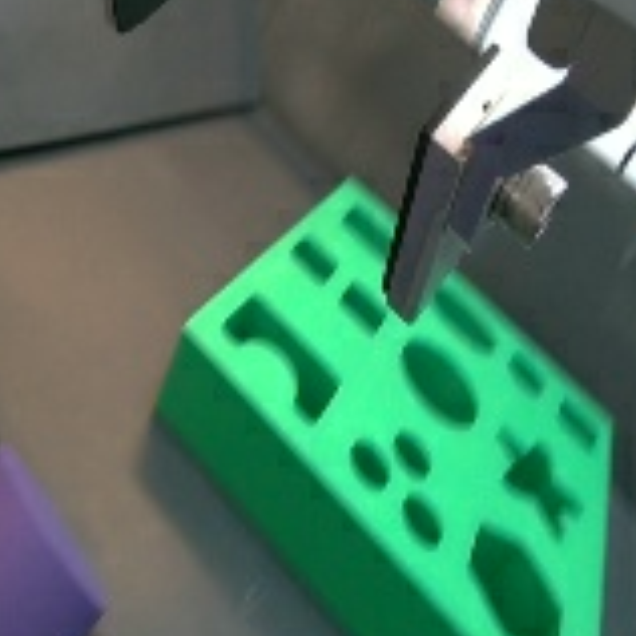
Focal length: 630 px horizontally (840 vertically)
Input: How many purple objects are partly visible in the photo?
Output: There is one purple object.
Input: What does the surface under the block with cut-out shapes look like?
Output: A plain grey-brown surface
Input: Tell me the distance from the viewpoint to the surface at (589, 468). Use cm.
Output: ~43.0 centimeters
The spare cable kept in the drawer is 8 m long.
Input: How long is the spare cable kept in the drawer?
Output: 8 m
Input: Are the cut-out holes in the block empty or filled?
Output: Empty
Input: Check: the board at (340, 533) nearer than 20 centimeters to camera? Answer yes or no.
Output: No
